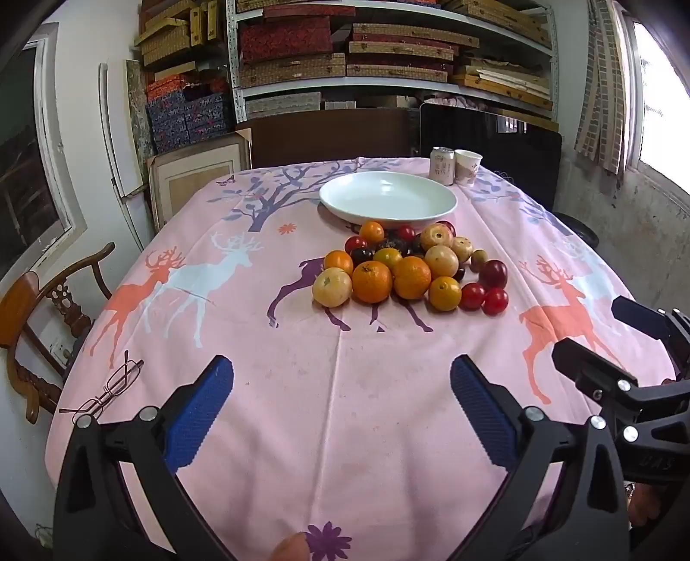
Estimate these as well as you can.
Operator: The point at x=145, y=255 to the point at x=174, y=345, how far?
a: 24.8 cm
b: 14.7 cm
Robot: a
Operator: What's the depth of the point at x=174, y=345 in this frame?
a: 24.2 cm
b: 12.6 cm
Robot: a
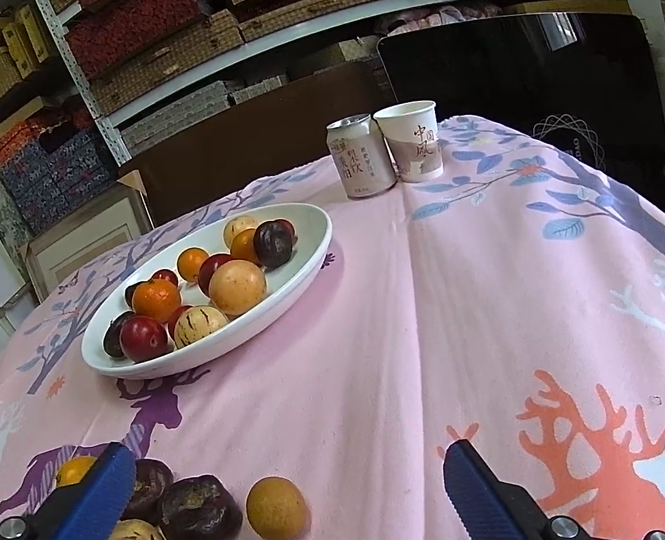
Operator: The point at x=186, y=85 to the point at x=403, y=85, how far?
a: 66.4 cm
b: 45.4 cm
c: 97.2 cm
d: 142.3 cm
Robot: a
Operator: What's the depth of the point at x=514, y=214 in this frame?
a: 60.3 cm
b: 29.1 cm
Robot: b
